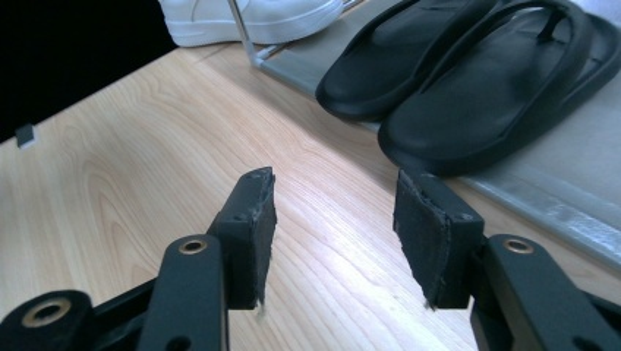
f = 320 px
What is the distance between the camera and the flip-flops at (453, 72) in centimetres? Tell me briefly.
From the viewpoint of this photo, the flip-flops at (453, 72) is 28.5 cm away.
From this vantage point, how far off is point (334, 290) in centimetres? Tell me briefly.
The depth of point (334, 290) is 21.7 cm.
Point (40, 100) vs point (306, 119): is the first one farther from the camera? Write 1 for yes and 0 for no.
1
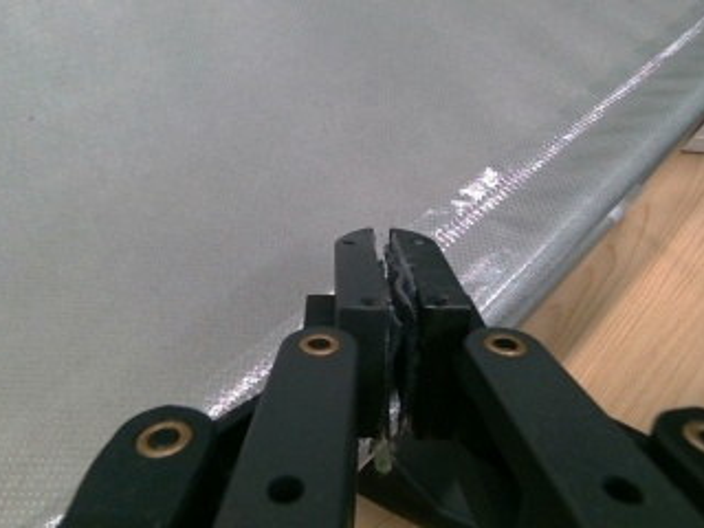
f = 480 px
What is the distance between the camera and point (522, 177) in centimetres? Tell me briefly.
From the viewpoint of this photo, point (522, 177) is 14.2 cm away.
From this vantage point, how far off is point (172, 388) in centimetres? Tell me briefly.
The depth of point (172, 388) is 8.5 cm.
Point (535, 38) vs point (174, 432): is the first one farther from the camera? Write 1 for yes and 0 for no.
1
